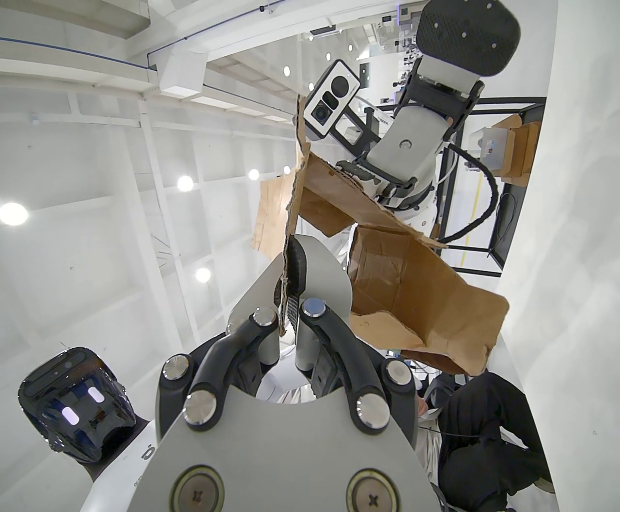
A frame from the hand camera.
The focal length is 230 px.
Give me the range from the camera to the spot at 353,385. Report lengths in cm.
6.4 cm
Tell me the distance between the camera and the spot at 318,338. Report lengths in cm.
8.3 cm
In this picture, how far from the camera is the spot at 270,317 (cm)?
8.5 cm
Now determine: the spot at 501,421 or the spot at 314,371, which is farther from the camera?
The spot at 501,421
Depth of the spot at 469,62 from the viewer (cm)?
12.2 cm
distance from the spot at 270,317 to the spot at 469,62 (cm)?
17.7 cm
